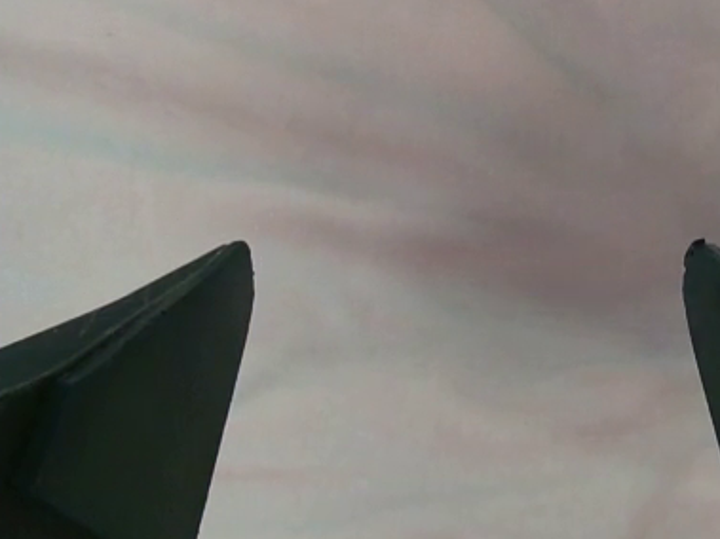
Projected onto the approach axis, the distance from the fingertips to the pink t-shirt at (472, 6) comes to 70 millimeters.
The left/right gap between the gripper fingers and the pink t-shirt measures 1 millimeter to the right.
